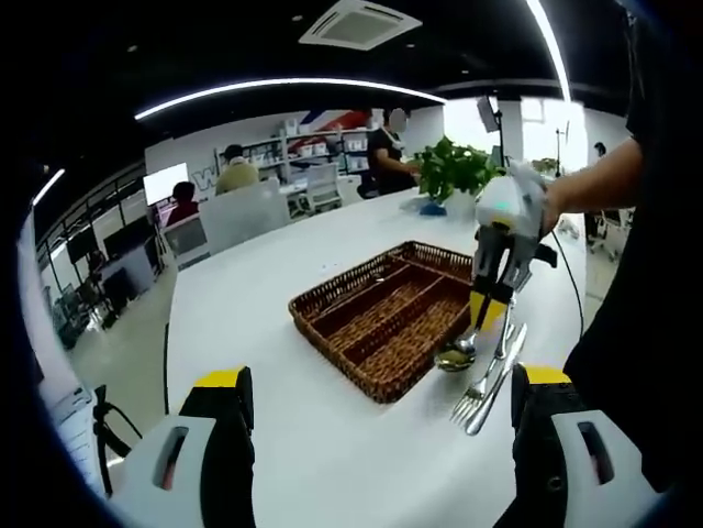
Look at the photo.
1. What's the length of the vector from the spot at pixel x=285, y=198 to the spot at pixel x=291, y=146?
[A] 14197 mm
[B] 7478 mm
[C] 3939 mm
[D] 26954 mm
[C]
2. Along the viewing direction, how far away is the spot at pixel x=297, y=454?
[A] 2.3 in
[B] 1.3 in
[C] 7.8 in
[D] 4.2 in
[C]
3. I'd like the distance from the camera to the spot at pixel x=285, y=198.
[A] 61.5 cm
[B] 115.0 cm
[B]
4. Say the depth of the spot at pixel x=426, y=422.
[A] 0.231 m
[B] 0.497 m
[A]
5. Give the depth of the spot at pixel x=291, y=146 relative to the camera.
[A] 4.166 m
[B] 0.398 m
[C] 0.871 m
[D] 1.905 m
[A]
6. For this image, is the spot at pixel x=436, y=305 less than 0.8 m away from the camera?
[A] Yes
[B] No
[A]
